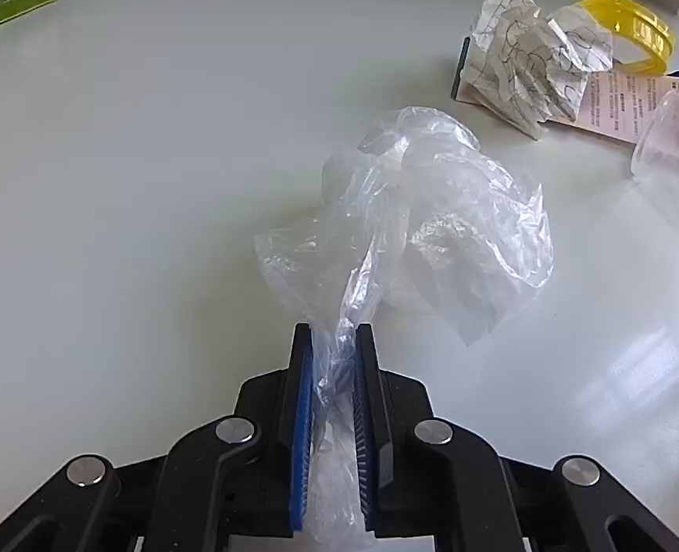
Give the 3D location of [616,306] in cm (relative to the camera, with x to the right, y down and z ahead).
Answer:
(10.4, 1.4, 15.9)

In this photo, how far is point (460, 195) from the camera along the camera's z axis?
122 millimetres

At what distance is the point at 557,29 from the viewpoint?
168 millimetres

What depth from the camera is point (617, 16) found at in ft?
0.623

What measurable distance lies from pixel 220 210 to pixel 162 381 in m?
0.073

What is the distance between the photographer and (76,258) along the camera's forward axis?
166mm

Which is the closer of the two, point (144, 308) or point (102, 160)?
point (144, 308)

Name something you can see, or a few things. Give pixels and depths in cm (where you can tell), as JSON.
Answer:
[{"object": "crumpled clear plastic bag", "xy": [434, 227]}, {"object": "white counter", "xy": [59, 203], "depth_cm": 18.3}]

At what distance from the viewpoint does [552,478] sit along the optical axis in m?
0.069

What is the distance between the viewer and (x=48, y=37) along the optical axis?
0.931 ft

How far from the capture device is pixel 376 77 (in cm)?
24.1

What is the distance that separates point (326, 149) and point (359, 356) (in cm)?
12.3

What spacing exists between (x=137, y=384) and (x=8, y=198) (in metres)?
0.123

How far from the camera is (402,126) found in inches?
5.52

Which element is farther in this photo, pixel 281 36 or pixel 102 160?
pixel 281 36

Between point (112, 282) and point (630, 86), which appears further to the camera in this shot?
point (630, 86)

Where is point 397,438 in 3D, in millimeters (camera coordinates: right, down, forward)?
(10, 29, 81)

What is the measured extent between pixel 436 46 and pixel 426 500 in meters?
0.266
